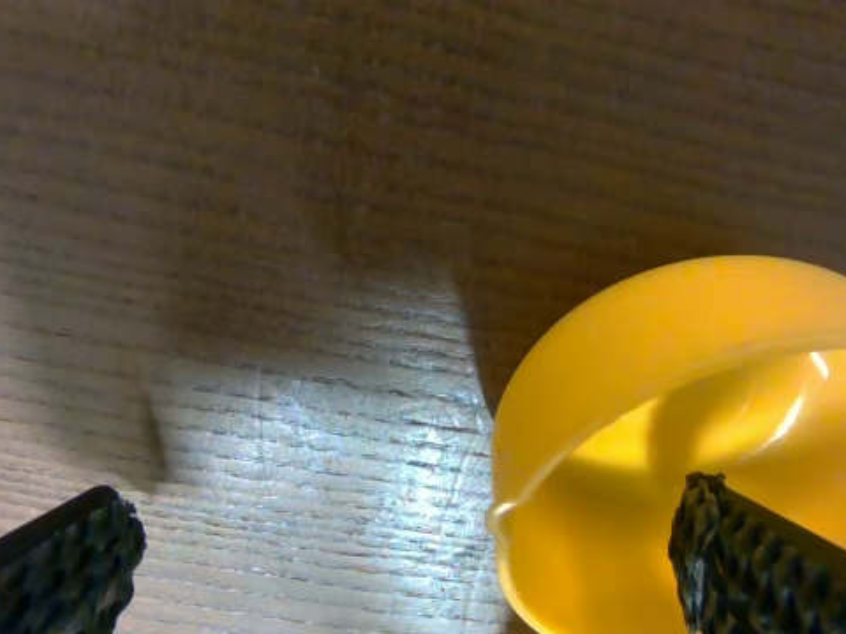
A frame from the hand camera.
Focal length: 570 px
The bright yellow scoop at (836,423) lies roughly 7.0 centimetres from the fingertips.
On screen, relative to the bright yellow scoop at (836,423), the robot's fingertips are lower.
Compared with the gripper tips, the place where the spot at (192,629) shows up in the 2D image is lower.
